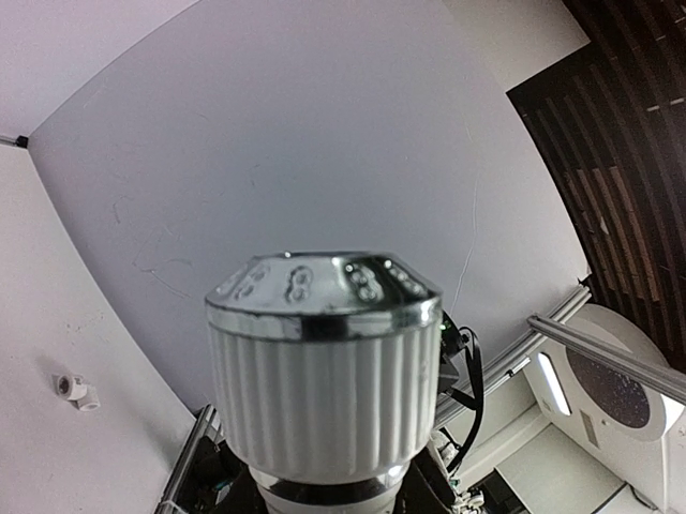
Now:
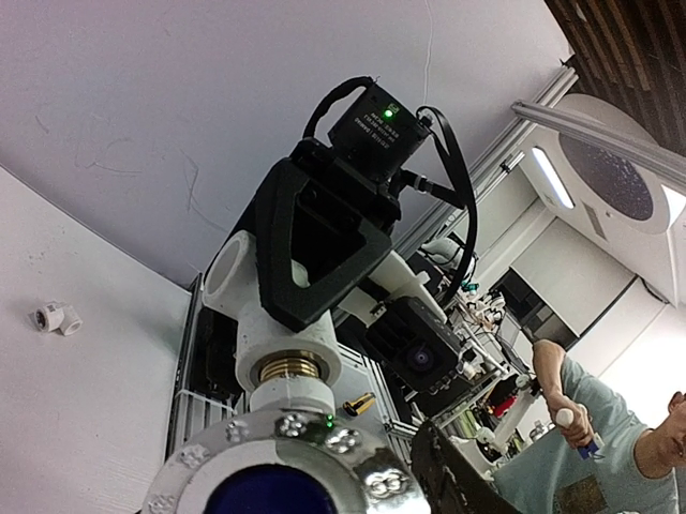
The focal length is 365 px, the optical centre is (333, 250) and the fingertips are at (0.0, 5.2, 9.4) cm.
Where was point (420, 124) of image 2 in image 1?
[461, 339]
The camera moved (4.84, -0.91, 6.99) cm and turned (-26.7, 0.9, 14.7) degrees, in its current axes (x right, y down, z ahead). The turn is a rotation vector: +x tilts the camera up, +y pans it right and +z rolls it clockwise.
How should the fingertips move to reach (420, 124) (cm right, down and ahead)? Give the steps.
In image 1: (461, 339)
Lens distortion: too large to triangulate
Estimated depth ~ 23.3 cm
Right of the camera ~ 5.9 cm
Down from the camera ~ -8.5 cm
Offset = (right, down, depth) - fingertips = (5.9, -8.5, 23.3) - (0.0, 5.2, 9.4) = (5.9, -13.7, 13.9) cm
Is that point where the fingertips would close? no
